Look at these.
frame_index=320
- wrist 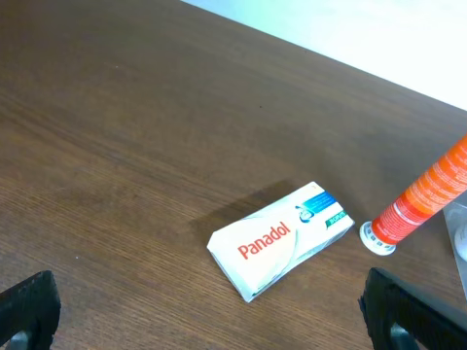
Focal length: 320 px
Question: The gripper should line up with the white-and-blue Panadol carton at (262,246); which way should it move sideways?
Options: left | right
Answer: right

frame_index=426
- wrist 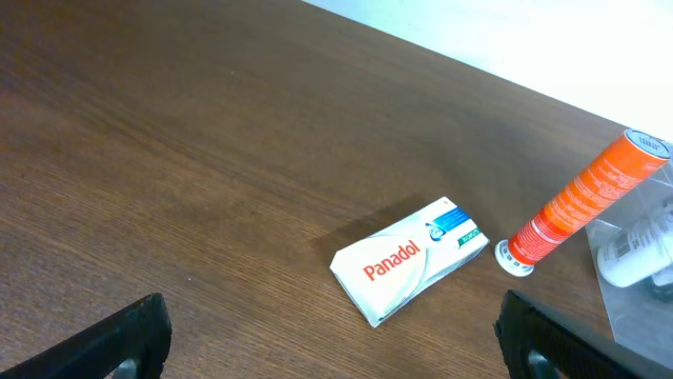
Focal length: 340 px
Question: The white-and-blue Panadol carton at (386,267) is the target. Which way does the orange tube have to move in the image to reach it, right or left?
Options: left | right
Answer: left

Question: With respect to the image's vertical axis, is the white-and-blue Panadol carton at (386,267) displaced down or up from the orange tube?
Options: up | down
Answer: down

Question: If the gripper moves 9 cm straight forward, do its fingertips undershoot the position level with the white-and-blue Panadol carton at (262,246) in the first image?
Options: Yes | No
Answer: Yes

